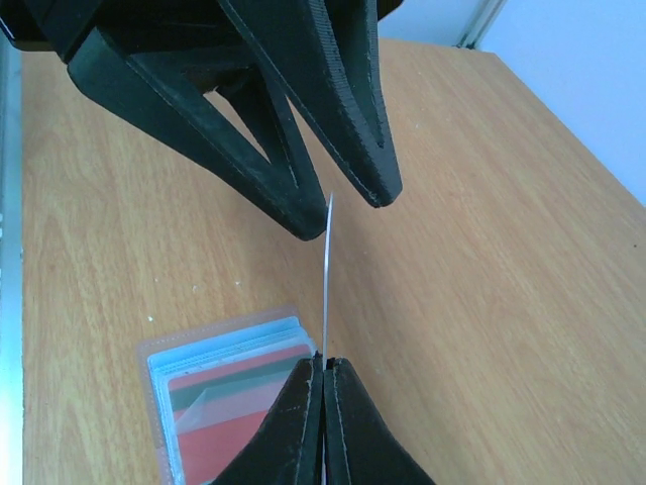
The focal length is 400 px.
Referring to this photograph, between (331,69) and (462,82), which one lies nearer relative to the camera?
(331,69)

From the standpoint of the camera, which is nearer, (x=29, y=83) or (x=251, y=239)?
(x=251, y=239)

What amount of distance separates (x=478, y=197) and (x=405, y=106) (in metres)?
0.15

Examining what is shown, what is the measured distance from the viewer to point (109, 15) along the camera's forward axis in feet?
0.29

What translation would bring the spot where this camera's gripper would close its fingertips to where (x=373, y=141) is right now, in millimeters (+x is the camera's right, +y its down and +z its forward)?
(13, -59, 7)

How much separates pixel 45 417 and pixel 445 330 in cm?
26.3

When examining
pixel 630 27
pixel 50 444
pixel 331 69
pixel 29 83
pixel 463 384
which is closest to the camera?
pixel 331 69

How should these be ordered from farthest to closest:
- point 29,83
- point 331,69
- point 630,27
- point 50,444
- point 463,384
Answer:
1. point 630,27
2. point 29,83
3. point 463,384
4. point 50,444
5. point 331,69

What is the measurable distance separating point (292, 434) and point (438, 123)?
0.50 meters

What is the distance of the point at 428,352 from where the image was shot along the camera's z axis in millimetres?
294

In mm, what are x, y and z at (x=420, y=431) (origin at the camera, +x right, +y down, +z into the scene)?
(65, 125, 256)

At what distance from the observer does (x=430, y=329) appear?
1.006 ft

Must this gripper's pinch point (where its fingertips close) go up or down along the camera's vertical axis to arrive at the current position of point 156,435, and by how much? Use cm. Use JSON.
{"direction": "down", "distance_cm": 7.1}

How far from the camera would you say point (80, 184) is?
0.940 ft

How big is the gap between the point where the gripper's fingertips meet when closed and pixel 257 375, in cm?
14.8

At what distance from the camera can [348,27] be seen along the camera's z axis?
0.11 m

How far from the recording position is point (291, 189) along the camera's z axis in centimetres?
11.4

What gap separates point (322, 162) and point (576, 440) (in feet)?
1.00

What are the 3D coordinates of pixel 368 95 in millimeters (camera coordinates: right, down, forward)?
(13, -39, 108)

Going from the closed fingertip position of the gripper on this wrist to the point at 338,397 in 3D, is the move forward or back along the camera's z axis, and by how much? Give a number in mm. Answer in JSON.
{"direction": "back", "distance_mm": 22}

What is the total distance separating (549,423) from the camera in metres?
0.29

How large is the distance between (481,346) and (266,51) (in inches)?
11.63

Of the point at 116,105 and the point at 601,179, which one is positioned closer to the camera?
the point at 116,105

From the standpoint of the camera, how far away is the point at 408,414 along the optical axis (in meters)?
0.26

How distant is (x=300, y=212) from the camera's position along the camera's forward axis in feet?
0.37

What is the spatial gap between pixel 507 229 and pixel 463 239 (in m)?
0.07

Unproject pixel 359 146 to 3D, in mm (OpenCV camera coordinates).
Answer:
(10, -23, 97)
